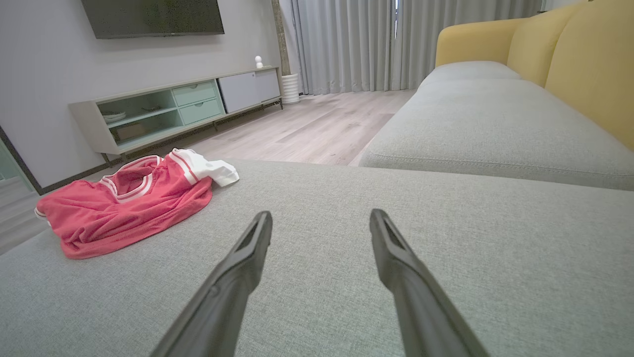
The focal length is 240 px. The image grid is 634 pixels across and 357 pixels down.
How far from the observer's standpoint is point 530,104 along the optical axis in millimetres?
724

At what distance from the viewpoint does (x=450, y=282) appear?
19.8cm

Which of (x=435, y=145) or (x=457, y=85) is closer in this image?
(x=435, y=145)

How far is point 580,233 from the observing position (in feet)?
0.748

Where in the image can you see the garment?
(124, 204)

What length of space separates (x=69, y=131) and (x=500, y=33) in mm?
3453

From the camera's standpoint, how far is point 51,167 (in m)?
1.620

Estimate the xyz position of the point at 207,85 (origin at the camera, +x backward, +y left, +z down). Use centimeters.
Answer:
(-214.6, 97.9, -100.9)

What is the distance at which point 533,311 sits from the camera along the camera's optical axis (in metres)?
0.169

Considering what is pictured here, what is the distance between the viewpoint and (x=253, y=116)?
292.7cm

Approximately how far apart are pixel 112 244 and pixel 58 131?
209.1 cm

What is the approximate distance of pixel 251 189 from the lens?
39.7 cm

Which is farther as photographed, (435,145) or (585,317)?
(435,145)

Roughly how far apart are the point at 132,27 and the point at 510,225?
263.0cm

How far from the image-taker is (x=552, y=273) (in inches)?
7.56

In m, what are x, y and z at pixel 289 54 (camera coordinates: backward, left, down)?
(-3.541, 0.410, -2.110)

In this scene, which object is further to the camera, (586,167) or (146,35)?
(146,35)

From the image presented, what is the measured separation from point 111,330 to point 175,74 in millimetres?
2658
